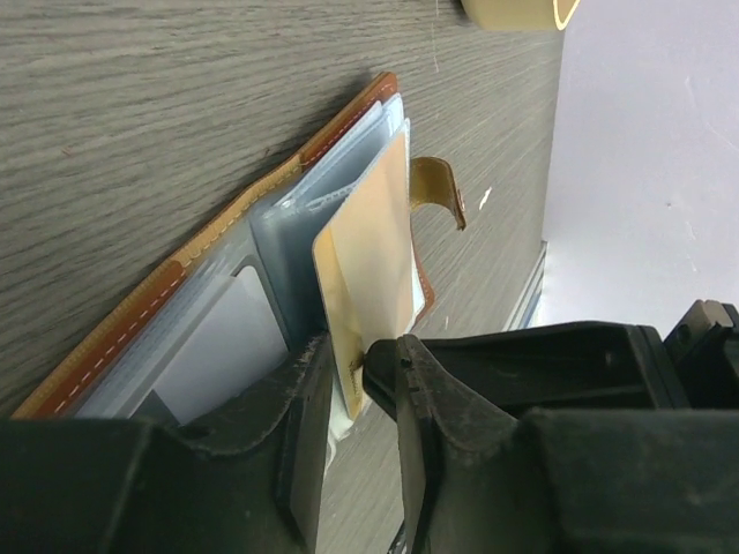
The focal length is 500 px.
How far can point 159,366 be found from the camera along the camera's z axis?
98 millimetres

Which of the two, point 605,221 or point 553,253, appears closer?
point 605,221

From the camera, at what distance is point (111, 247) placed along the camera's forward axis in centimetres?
9.0

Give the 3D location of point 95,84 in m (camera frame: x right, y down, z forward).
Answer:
(-0.046, -0.032, 0.082)

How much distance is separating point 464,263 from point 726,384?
0.620 feet

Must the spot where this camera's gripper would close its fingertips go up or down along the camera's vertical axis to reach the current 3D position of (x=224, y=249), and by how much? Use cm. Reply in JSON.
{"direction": "up", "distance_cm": 2.5}

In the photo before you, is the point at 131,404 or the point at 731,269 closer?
the point at 131,404

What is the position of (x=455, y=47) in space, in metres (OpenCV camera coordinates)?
(0.040, -0.106, 0.230)

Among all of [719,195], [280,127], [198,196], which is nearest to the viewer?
[198,196]

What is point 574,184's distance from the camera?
596 mm

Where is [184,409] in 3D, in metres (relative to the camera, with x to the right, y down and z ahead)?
(-0.039, 0.028, 0.103)

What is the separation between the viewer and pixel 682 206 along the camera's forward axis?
559 millimetres

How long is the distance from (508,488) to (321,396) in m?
0.08

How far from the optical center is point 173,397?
100 mm

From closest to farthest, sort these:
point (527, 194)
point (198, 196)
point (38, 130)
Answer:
point (38, 130) → point (198, 196) → point (527, 194)

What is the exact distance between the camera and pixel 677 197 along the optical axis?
55.8 cm

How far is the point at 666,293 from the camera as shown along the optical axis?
0.61 metres

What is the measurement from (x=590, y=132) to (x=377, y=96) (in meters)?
0.48

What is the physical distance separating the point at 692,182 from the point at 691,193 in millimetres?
12

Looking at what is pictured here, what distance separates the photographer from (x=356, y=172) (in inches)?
5.88

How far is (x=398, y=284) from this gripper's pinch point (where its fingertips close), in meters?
0.03

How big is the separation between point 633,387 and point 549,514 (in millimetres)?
121

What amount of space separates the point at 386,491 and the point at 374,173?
0.17m

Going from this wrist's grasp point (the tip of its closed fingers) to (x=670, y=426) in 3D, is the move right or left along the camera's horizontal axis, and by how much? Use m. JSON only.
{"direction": "right", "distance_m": 0.024}

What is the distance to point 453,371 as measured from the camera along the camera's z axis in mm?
152

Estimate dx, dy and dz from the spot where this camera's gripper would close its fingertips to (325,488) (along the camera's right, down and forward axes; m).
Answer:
(-0.014, 0.061, 0.037)

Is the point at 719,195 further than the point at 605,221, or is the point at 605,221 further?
the point at 605,221
